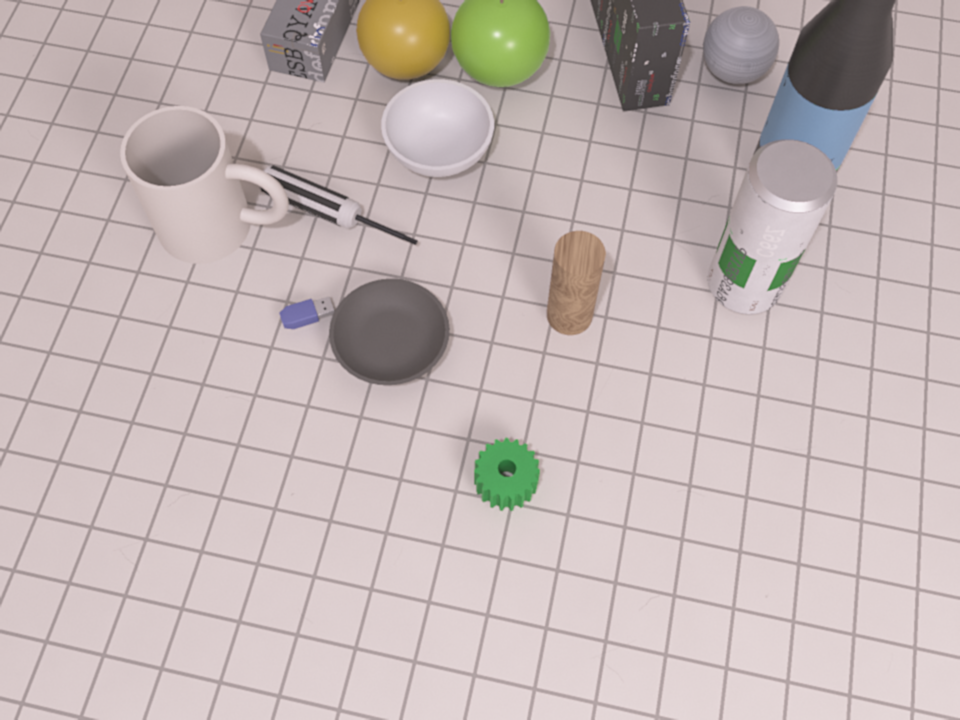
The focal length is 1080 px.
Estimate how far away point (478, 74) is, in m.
0.80
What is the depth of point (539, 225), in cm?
78.2
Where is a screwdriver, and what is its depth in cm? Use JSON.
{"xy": [325, 202], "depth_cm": 76.4}
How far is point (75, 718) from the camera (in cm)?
63.0
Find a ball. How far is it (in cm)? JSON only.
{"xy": [741, 44], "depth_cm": 79.3}
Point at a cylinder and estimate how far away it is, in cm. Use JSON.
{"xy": [575, 282], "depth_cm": 67.8}
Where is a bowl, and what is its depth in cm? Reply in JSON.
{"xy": [437, 127], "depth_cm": 81.5}
